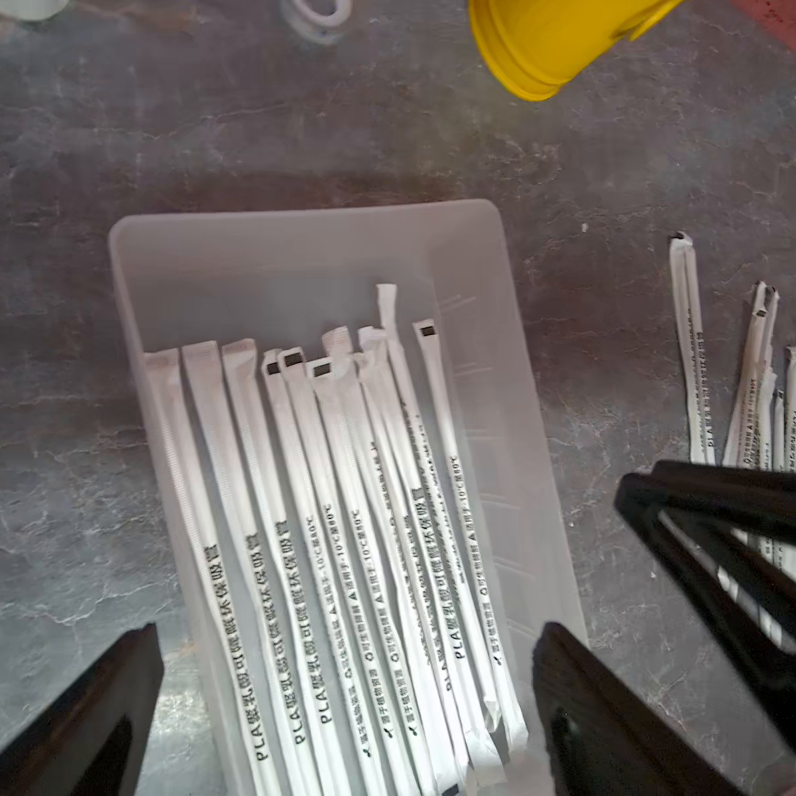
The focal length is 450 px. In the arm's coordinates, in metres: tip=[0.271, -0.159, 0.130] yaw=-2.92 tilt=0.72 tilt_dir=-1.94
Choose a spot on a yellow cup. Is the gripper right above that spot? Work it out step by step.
Yellow cup: at (540, 40)
Spot straight below the gripper: (227, 543)
Offset right in the picture: about 0.180 m
Offset up in the picture: about 0.276 m
Picture right, in the arm's axes = (cos(yaw), sin(yaw)) = (cos(-2.92), sin(-2.92)) = (-0.976, -0.220)
Picture up, in the arm's axes = (-sin(yaw), cos(yaw)) = (0.220, -0.976)
Move = offset right * picture right + offset up * picture up = 0.180 * (-0.976, -0.220) + 0.276 * (0.220, -0.976) = (-0.115, -0.309) m
Target = tip + move = (0.271, -0.159) + (-0.115, -0.309) = (0.156, -0.468) m
Length of the move = sqrt((-0.115)^2 + (-0.309)^2) = 0.330 m
Lined up (within 0.02 m)? 0.330 >= 0.02, so no
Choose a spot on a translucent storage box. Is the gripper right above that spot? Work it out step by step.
Translucent storage box: at (226, 277)
Spot straight below the gripper: (227, 543)
Offset right in the picture: about -0.003 m
Offset up in the picture: about 0.115 m
Picture right, in the arm's axes = (cos(yaw), sin(yaw)) = (cos(-2.92), sin(-2.92)) = (-0.976, -0.220)
Picture up, in the arm's axes = (-sin(yaw), cos(yaw)) = (0.220, -0.976)
Move = offset right * picture right + offset up * picture up = -0.003 * (-0.976, -0.220) + 0.115 * (0.220, -0.976) = (0.028, -0.112) m
Target = tip + move = (0.271, -0.159) + (0.028, -0.112) = (0.299, -0.271) m
Length of the move = sqrt(0.028^2 + (-0.112)^2) = 0.115 m
Lined up (within 0.02 m)? 0.115 >= 0.02, so no
